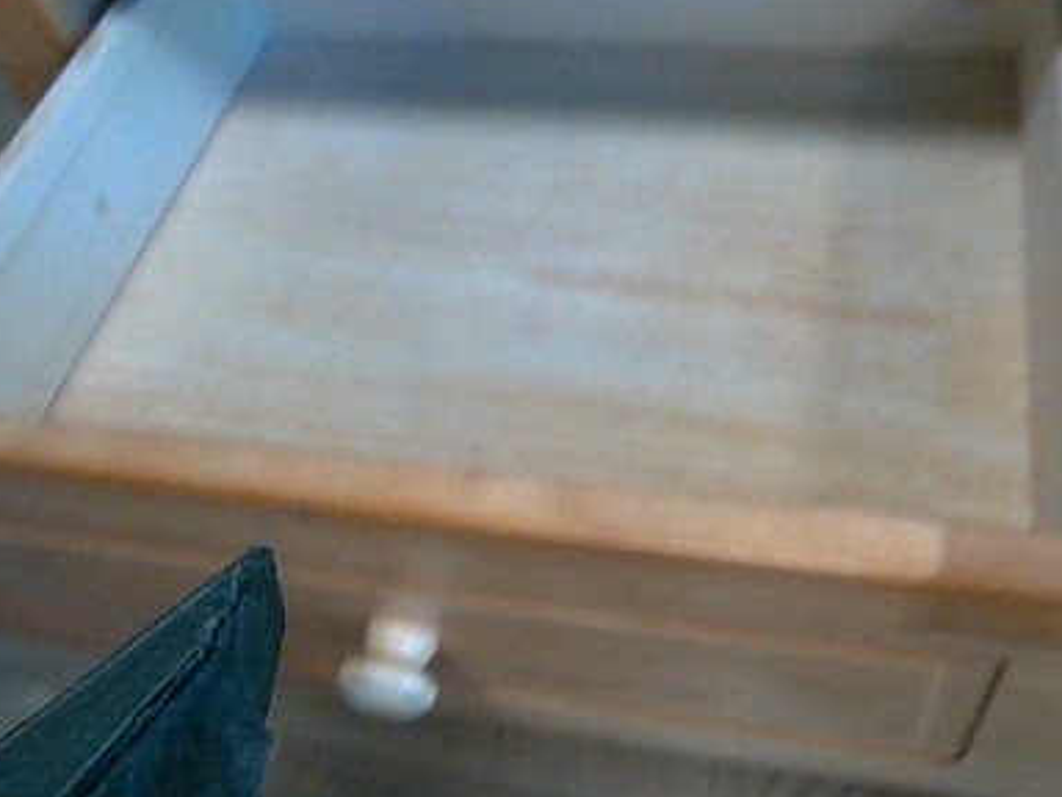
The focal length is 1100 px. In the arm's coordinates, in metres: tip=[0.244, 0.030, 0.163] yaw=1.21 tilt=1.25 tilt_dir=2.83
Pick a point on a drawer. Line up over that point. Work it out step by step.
Drawer: pixel (565, 529)
Spot straight below the gripper: below the picture
Gap right in the picture: about -0.033 m
Gap up in the picture: about 0.069 m
Picture right, in the arm's axes = (cos(yaw), sin(yaw)) = (cos(1.21), sin(1.21)) = (0.353, 0.936)
Picture up, in the arm's axes = (-sin(yaw), cos(yaw)) = (-0.936, 0.353)
Move = gap right * picture right + gap up * picture up = -0.033 * (0.353, 0.936) + 0.069 * (-0.936, 0.353) = (-0.076, -0.007) m
Goal = tip + move = (0.244, 0.030) + (-0.076, -0.007) = (0.168, 0.023) m
Distance to move = sqrt((-0.076)^2 + (-0.007)^2) = 0.076 m
Already lined up (within 0.02 m)? 0.076 >= 0.02, so no
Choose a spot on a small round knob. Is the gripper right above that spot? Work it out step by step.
Small round knob: pixel (391, 676)
Spot straight below the gripper: below the picture
Gap right in the picture: about -0.087 m
Gap up in the picture: about 0.067 m
Picture right, in the arm's axes = (cos(yaw), sin(yaw)) = (cos(1.21), sin(1.21)) = (0.353, 0.936)
Picture up, in the arm's axes = (-sin(yaw), cos(yaw)) = (-0.936, 0.353)
Move = gap right * picture right + gap up * picture up = -0.087 * (0.353, 0.936) + 0.067 * (-0.936, 0.353) = (-0.093, -0.058) m
Goal = tip + move = (0.244, 0.030) + (-0.093, -0.058) = (0.151, -0.028) m
Distance to move = sqrt((-0.093)^2 + (-0.058)^2) = 0.110 m
Lined up (within 0.02 m)? 0.110 >= 0.02, so no
